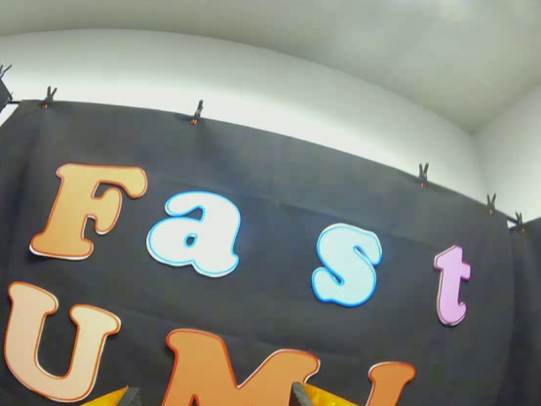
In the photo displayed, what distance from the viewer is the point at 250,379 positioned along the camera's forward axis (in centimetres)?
55.6

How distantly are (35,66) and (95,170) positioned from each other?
1045 millimetres

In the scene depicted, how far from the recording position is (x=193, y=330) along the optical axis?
592mm

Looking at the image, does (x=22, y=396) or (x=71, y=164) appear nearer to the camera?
(x=22, y=396)

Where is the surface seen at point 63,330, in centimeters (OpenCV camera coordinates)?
(-47.5, 32.6, 54.9)

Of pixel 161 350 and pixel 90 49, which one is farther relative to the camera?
pixel 90 49

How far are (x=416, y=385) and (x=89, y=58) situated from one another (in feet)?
6.147

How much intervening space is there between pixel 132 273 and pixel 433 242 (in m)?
0.763

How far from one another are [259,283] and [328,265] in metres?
0.168

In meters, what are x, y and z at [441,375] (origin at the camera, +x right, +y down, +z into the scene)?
(0.452, 0.440, 0.577)

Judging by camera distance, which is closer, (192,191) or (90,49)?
(192,191)

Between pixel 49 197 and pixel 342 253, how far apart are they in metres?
0.791

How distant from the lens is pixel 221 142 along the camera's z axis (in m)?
0.864

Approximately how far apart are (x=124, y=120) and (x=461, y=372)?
1.242 meters

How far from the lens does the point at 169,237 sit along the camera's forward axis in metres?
0.697

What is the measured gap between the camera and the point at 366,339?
62.0cm

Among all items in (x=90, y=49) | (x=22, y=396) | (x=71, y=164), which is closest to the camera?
(x=22, y=396)

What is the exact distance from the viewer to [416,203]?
2.643 feet

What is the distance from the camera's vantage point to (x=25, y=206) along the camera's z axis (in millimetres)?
674

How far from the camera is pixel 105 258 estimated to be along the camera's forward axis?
2.124 feet

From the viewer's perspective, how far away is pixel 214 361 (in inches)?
22.24

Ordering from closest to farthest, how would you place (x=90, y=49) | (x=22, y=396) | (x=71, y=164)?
(x=22, y=396) < (x=71, y=164) < (x=90, y=49)

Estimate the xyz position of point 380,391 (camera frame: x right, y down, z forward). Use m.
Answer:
(0.279, 0.462, 0.559)
